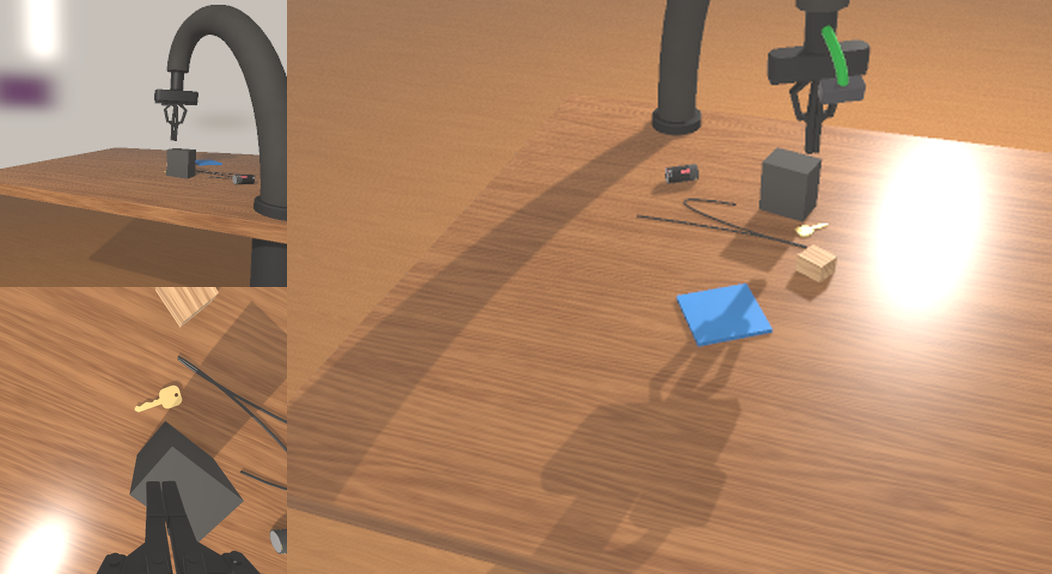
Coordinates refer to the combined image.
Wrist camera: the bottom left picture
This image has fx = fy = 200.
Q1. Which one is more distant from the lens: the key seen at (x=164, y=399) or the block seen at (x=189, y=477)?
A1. The key

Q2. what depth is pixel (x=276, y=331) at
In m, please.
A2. About 0.196 m

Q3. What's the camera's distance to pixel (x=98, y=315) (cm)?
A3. About 19.8 cm

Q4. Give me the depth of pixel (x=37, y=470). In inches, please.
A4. About 9.8 in

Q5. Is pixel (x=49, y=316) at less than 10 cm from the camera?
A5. No

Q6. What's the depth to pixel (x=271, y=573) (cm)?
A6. About 27.7 cm

